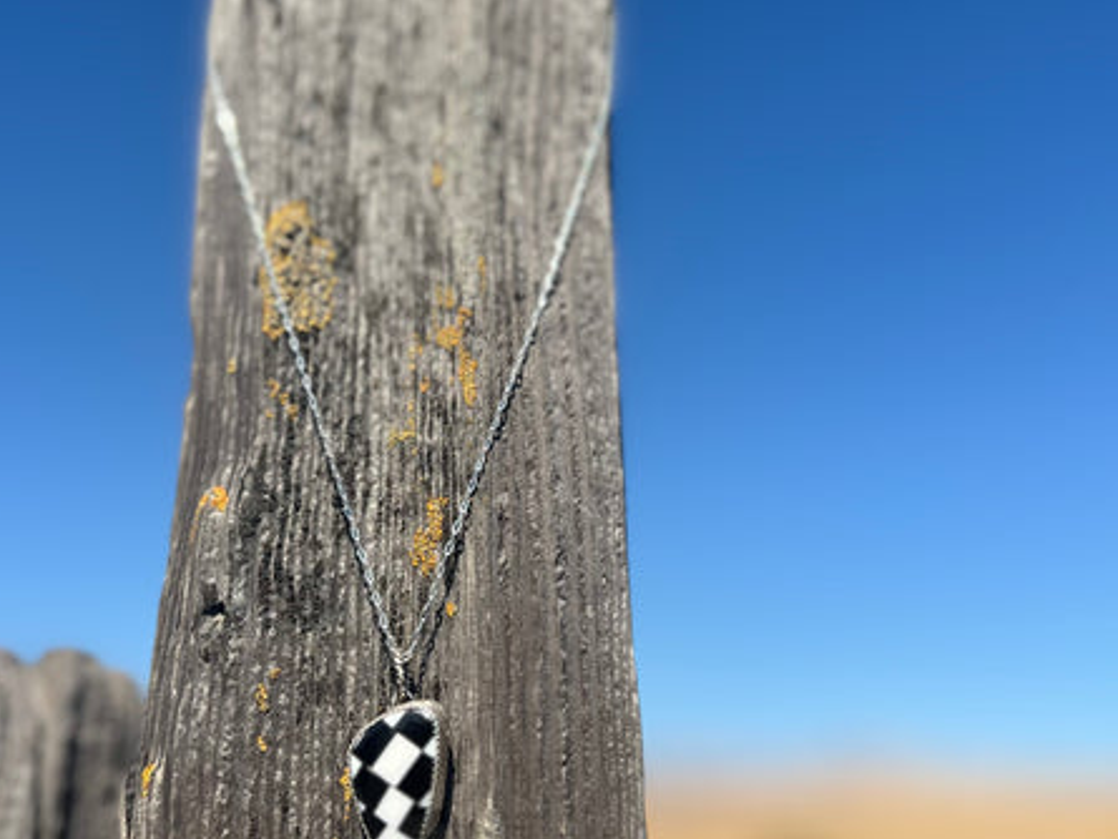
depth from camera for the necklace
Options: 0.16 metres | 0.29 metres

0.29 metres

